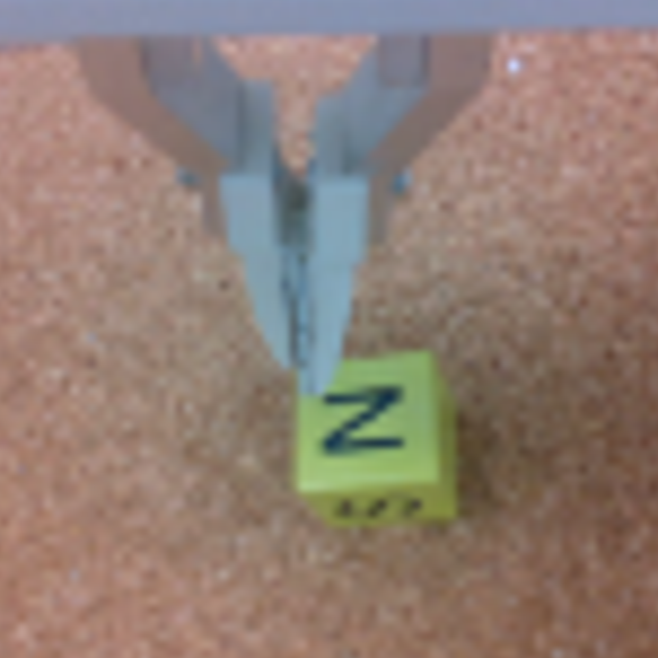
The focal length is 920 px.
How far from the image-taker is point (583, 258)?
0.857 feet

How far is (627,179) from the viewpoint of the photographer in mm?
269

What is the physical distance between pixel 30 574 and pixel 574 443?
0.152 metres

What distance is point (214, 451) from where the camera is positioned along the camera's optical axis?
0.260 metres

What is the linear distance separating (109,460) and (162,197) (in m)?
0.092

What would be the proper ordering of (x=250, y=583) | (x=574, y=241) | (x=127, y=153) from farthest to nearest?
(x=127, y=153), (x=574, y=241), (x=250, y=583)

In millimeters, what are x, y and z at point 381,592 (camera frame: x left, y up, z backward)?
(-13, -66, -233)

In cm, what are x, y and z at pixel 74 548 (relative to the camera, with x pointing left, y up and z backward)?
(7.1, -6.1, -25.8)

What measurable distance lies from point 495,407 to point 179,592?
0.319ft

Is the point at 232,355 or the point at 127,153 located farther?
the point at 127,153

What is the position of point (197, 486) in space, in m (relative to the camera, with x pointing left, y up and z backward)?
(0.037, -0.044, -0.257)

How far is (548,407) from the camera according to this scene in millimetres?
244

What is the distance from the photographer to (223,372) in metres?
0.271

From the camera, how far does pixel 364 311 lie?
0.885 feet

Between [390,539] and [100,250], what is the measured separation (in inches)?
5.44

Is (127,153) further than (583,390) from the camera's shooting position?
Yes

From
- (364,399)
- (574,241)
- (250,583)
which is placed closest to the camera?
(364,399)

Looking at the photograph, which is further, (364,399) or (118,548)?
(118,548)

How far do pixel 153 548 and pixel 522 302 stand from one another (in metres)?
0.122

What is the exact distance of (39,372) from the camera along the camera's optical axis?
0.944ft

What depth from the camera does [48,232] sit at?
31.4cm

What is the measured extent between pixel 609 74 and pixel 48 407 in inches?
7.87

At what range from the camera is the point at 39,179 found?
0.326m
